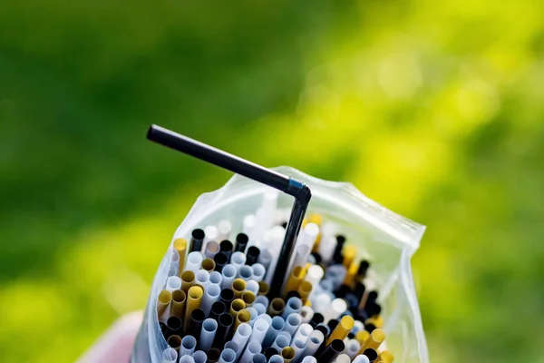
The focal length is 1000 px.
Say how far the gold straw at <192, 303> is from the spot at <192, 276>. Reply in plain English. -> It comes to 1.3 centimeters.
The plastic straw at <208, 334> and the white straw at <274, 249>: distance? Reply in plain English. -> Roughly 4.9 centimeters.
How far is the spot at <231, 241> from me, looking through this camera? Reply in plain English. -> It's roughly 39.7 centimeters from the lens.
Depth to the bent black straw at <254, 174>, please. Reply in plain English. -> That's 34.9 centimeters.
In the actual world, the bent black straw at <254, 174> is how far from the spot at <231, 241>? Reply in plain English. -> Around 5.6 centimeters, point to point.
